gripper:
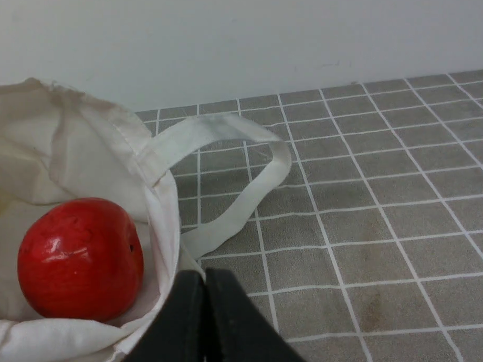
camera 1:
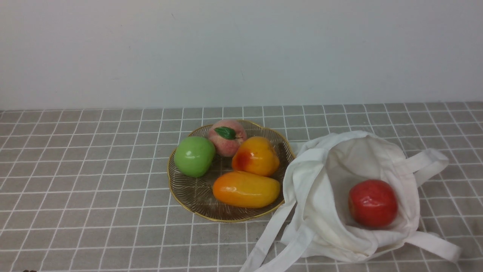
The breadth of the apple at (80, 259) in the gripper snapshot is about 8.0 centimetres.
